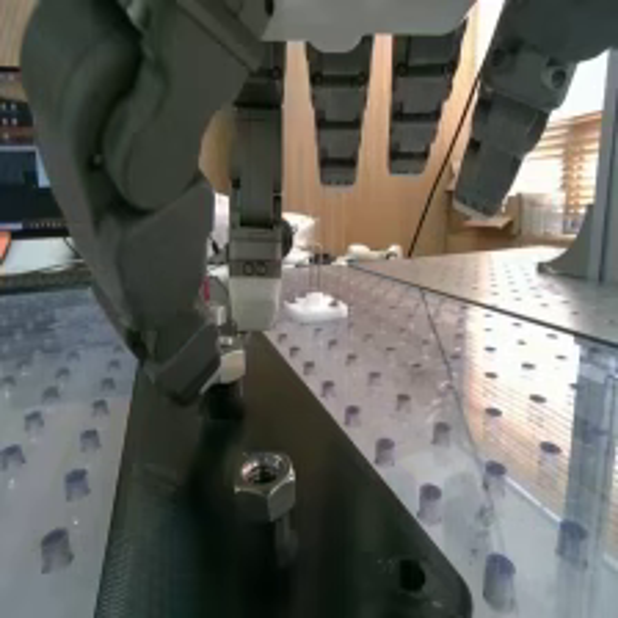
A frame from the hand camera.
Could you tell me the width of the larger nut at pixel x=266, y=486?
About 1.2 cm.
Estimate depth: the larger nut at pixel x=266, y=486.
About 7.7 cm.
